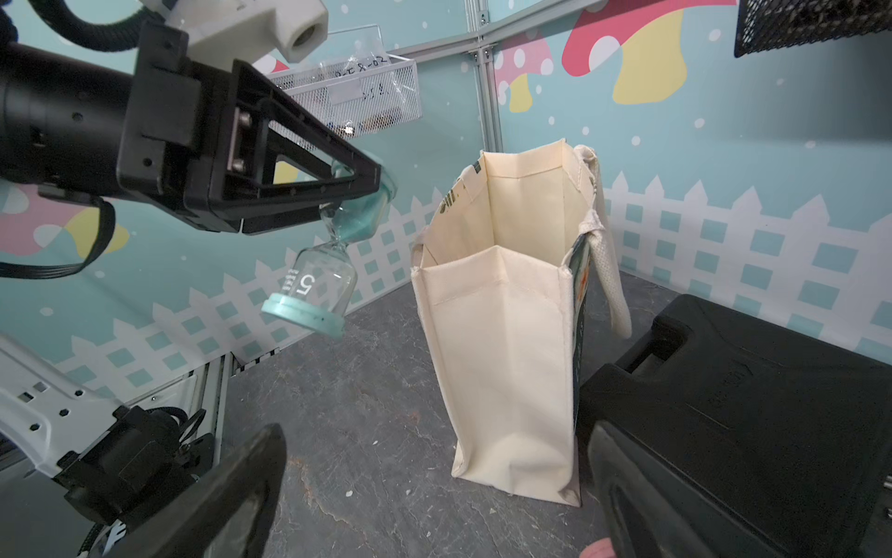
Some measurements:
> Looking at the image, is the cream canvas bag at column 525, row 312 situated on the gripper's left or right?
Right, I think.
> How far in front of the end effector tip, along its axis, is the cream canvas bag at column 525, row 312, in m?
That'd be 0.127 metres.
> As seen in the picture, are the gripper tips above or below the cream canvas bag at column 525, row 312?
In the picture, the gripper tips are below the cream canvas bag at column 525, row 312.
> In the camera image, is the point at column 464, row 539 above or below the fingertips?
The point at column 464, row 539 appears below the fingertips in the camera image.
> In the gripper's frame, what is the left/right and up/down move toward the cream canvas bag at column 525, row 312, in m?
Move the gripper 0.061 metres to the right and 0.038 metres down.
